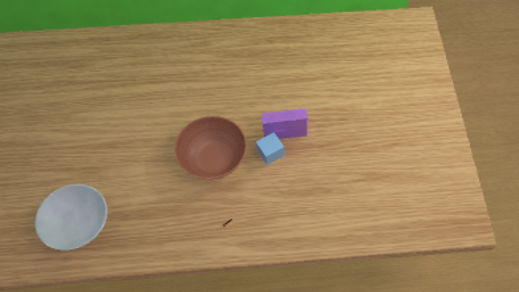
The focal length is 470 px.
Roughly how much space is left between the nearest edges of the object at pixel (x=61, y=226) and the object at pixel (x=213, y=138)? 153 millimeters
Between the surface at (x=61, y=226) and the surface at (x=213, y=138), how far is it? 339 millimeters
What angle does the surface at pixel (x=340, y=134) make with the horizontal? 0 degrees
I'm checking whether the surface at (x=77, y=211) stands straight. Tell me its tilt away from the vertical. 89 degrees
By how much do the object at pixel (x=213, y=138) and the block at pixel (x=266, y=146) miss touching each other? 20 millimeters
